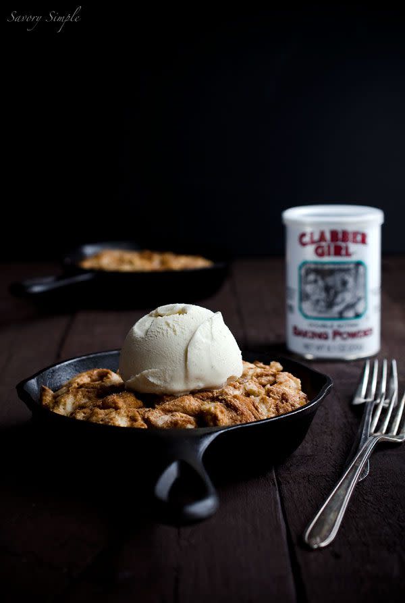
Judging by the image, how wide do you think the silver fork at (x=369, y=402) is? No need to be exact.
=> A gripper closing on the silver fork at (x=369, y=402) needs an opening of about 2 cm.
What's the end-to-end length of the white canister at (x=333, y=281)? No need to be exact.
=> In real life, the white canister at (x=333, y=281) is about 10 cm long.
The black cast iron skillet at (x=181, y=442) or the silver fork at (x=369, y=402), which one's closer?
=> For the silver fork at (x=369, y=402) versus the black cast iron skillet at (x=181, y=442), closer to the camera is the black cast iron skillet.
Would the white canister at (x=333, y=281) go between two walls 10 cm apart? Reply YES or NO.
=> YES.
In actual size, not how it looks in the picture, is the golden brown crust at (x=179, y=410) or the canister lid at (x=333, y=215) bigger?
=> The bigger of the two, the golden brown crust at (x=179, y=410) or the canister lid at (x=333, y=215), is the golden brown crust.
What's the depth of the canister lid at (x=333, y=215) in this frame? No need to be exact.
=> Along the camera's viewing axis, the canister lid at (x=333, y=215) is 81 cm out.
